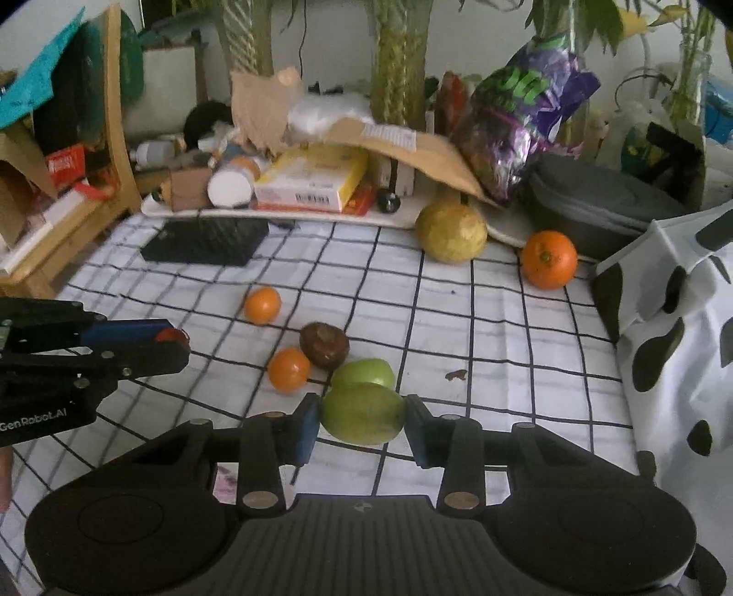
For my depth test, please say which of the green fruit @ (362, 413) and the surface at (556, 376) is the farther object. the surface at (556, 376)
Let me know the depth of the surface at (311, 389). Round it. 22 cm
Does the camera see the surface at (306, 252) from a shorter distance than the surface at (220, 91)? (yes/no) yes
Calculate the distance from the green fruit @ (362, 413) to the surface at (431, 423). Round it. 3 cm
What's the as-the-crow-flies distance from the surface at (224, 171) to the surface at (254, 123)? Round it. 8 cm
